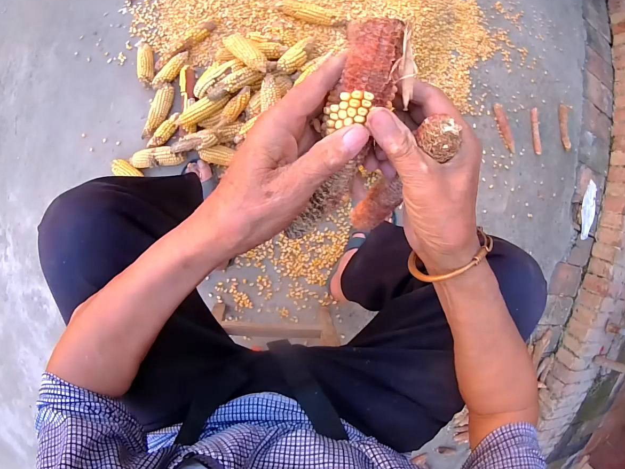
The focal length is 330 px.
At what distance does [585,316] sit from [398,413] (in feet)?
3.111

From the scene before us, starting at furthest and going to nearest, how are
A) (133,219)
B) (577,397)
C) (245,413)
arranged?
(577,397)
(245,413)
(133,219)

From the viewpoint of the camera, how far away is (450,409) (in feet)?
1.183

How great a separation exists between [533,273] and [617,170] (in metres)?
0.956

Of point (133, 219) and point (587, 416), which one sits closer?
point (133, 219)

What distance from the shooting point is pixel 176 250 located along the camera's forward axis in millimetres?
200

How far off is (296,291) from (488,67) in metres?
0.767

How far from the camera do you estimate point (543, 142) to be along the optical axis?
73.9 cm

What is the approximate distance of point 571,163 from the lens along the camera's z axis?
30.25 inches

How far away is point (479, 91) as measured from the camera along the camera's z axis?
708mm

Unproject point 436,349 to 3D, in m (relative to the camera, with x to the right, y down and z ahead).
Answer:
(0.143, 0.134, 0.346)

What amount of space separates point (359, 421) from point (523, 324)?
0.740 ft

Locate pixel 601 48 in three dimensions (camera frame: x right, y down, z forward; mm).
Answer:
(1041, -687, 693)

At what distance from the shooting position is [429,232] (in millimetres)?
206

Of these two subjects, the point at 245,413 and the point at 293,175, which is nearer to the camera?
the point at 293,175

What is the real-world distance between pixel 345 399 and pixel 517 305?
23.1 cm

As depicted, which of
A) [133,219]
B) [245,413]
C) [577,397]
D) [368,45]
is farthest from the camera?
[577,397]

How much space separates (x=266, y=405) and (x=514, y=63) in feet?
3.212

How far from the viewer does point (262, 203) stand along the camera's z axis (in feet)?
0.604

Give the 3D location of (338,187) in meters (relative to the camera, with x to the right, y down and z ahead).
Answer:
(0.018, -0.032, 0.222)

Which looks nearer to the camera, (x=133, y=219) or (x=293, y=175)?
(x=293, y=175)

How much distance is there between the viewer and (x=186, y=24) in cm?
60.4

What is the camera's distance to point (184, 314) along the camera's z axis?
0.390 meters
